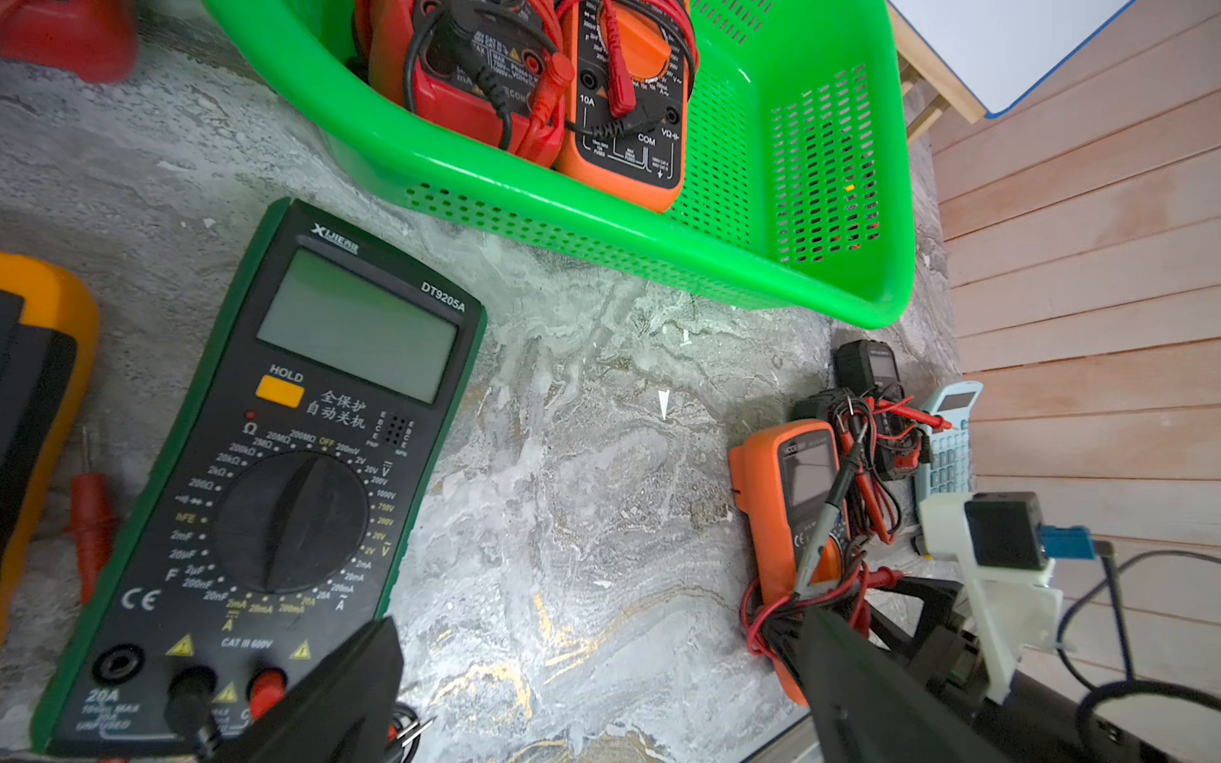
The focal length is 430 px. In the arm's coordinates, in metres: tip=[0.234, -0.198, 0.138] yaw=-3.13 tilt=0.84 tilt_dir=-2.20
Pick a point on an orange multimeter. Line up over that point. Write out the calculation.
Orange multimeter: at (786, 462)
Going straight down, the gripper lands at: (451, 547)
Error right in the picture ~ 0.201 m
Error up in the picture ~ 0.036 m
Picture right, in the arm's axes = (cos(yaw), sin(yaw)) = (cos(-3.13), sin(-3.13)) = (-1.000, -0.012)
Picture up, in the arm's axes = (-sin(yaw), cos(yaw)) = (0.012, -1.000)
Move = error right * picture right + error up * picture up = 0.201 * (-1.000, -0.012) + 0.036 * (0.012, -1.000) = (-0.201, -0.038) m
New position = tip + move = (0.234, -0.198) + (-0.201, -0.038) = (0.033, -0.236) m
Distance to move = sqrt((-0.201)**2 + (-0.038)**2) = 0.205 m
Lined up before the move (within 0.02 m)? 0.205 >= 0.02, so no
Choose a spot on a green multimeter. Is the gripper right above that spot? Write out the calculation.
Green multimeter: at (261, 547)
Going straight down, the gripper lands at: (451, 547)
Error right in the picture ~ -0.068 m
Error up in the picture ~ 0.011 m
Picture right, in the arm's axes = (cos(yaw), sin(yaw)) = (cos(-3.13), sin(-3.13)) = (-1.000, -0.012)
Picture up, in the arm's axes = (-sin(yaw), cos(yaw)) = (0.012, -1.000)
Move = error right * picture right + error up * picture up = -0.068 * (-1.000, -0.012) + 0.011 * (0.012, -1.000) = (0.068, -0.010) m
New position = tip + move = (0.234, -0.198) + (0.068, -0.010) = (0.302, -0.208) m
Distance to move = sqrt(0.068**2 + (-0.010)**2) = 0.069 m
Lined up (within 0.02 m)? 0.069 >= 0.02, so no
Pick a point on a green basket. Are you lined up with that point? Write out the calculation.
Green basket: at (786, 226)
Going straight down, the gripper lands at: (451, 547)
Error right in the picture ~ 0.242 m
Error up in the picture ~ 0.209 m
Picture right, in the arm's axes = (cos(yaw), sin(yaw)) = (cos(-3.13), sin(-3.13)) = (-1.000, -0.012)
Picture up, in the arm's axes = (-sin(yaw), cos(yaw)) = (0.012, -1.000)
Move = error right * picture right + error up * picture up = 0.242 * (-1.000, -0.012) + 0.209 * (0.012, -1.000) = (-0.239, -0.212) m
New position = tip + move = (0.234, -0.198) + (-0.239, -0.212) = (-0.005, -0.410) m
Distance to move = sqrt((-0.239)**2 + (-0.212)**2) = 0.319 m
Lined up (within 0.02 m)? 0.319 >= 0.02, so no
